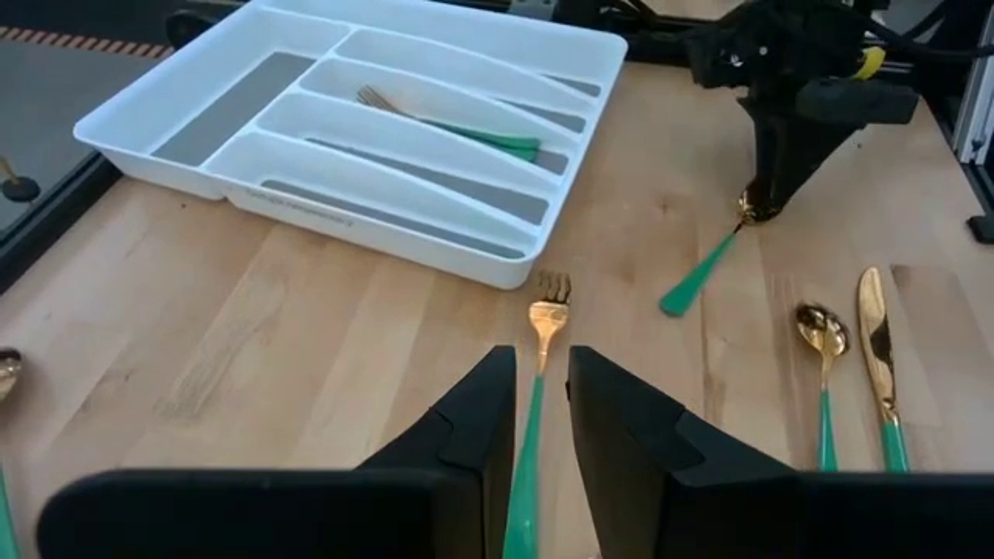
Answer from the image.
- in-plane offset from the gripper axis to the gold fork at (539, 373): Right by 0.5 inches and down by 4.2 inches.
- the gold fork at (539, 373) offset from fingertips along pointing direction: 7.2 inches.
